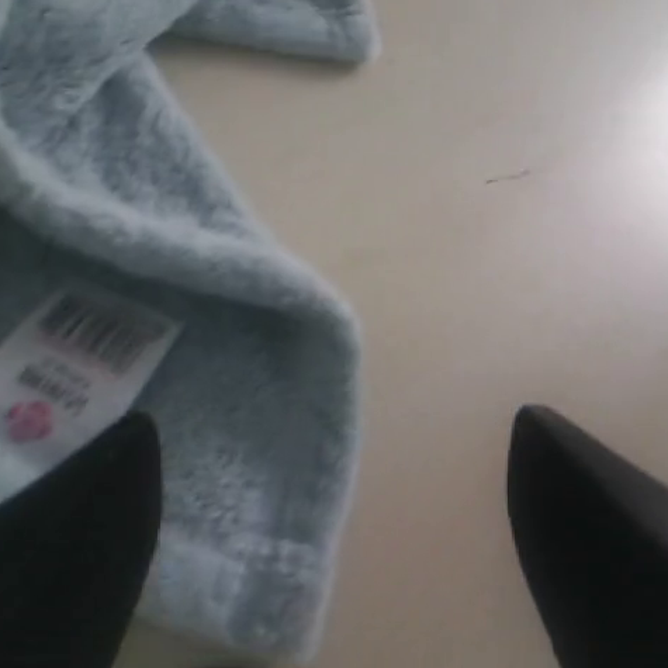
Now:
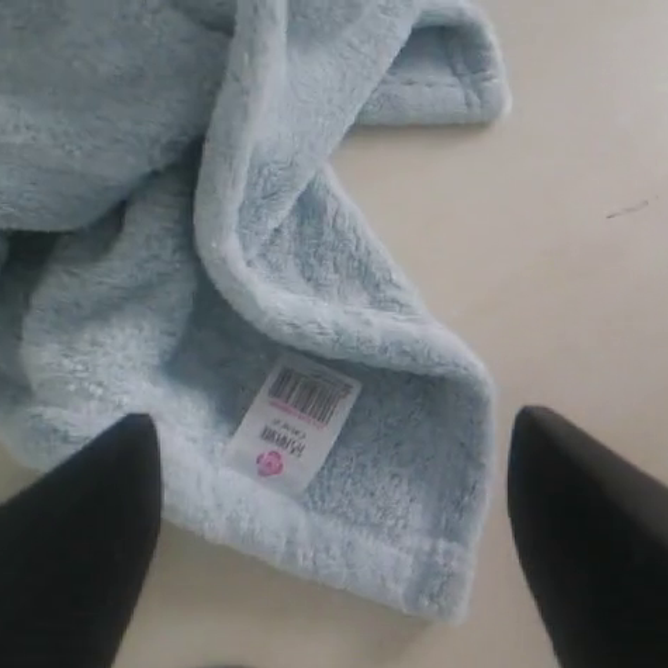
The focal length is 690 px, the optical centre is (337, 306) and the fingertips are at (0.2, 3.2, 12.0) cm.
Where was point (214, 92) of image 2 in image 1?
out of view
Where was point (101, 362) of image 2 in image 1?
out of view
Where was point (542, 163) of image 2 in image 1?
[413, 112]
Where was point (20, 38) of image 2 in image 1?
out of view
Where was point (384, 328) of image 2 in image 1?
[214, 242]
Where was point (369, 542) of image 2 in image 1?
[181, 543]
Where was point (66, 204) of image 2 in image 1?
out of view
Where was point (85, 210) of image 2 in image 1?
out of view
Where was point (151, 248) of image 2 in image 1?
out of view
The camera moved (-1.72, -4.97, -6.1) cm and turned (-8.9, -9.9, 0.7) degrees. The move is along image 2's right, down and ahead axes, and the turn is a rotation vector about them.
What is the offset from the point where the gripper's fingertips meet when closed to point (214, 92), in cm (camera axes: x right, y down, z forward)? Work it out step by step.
Match in image 1: out of view, so can't triangulate
Estimated depth ≈ 20.3 cm
Right of the camera = (x - centre x) · depth / focal length = (214 - 337) · 20.3 / 690 = -3.6 cm
Down from the camera = (y - centre y) · depth / focal length = (92 - 306) · 20.3 / 690 = -6.3 cm
From the fingertips = (right, down, depth) - fingertips = (-3.6, -6.3, 20.3) - (0.2, 3.2, 12.0) = (-3.8, -9.5, 8.3) cm
If I closed now, would that point be between the fingertips? no
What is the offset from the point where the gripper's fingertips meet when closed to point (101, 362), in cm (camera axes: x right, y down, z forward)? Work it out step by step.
Match in image 1: out of view, so can't triangulate
Estimated depth ≈ 19.9 cm
Right of the camera = (x - centre x) · depth / focal length = (101 - 337) · 19.9 / 690 = -6.8 cm
Down from the camera = (y - centre y) · depth / focal length = (362 - 306) · 19.9 / 690 = 1.6 cm
From the fingertips = (right, down, depth) - fingertips = (-6.8, 1.6, 19.9) - (0.2, 3.2, 12.0) = (-7.0, -1.6, 7.9) cm
If I closed now, would that point be between the fingertips? no
